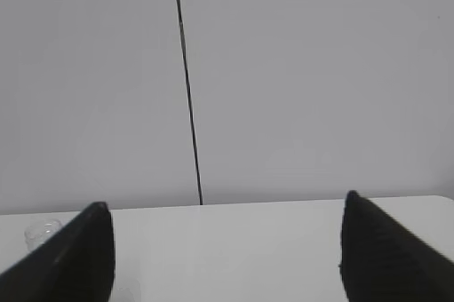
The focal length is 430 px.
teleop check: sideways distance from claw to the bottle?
Left 6.5 in
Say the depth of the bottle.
15.3 in
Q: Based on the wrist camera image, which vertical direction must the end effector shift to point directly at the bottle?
Down
